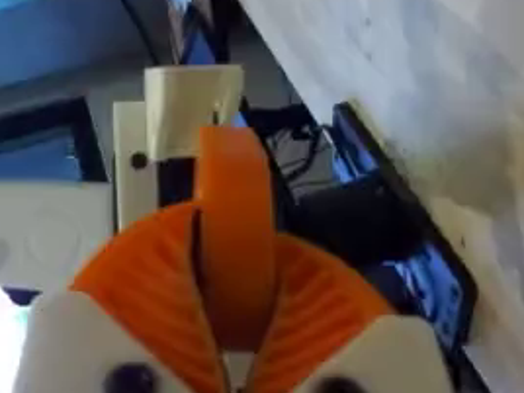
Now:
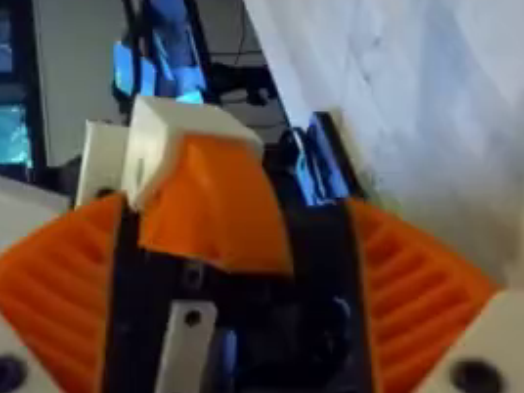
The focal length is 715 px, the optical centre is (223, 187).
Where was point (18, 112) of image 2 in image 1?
hidden
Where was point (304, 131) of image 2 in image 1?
[330, 126]
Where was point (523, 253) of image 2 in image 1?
[516, 149]
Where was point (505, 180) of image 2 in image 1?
[487, 91]
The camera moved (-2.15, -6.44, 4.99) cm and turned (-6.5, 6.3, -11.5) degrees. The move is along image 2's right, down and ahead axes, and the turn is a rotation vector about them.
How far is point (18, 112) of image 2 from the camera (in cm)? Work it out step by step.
In image 1: hidden, so can't triangulate
Estimated depth ≈ 338.1 cm
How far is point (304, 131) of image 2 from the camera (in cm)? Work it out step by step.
In image 1: (330, 126)
Lens distortion: small
With the camera's turn undone = (330, 126) rotated by (6.5, -6.3, 11.5) degrees = (270, 60)
Parallax in y = 60 - 131 = -71 px
Pixels from centre = 60 - 187 = -127 px
Depth = (focal length · move down - pixels from centre · move ahead) / parallax = (715 · (-6.44) - (-127) · 4.99) / (-71) = (-4604.6 - (-633.73)) / (-71) = -3970.87 / (-71) = 55.9 cm
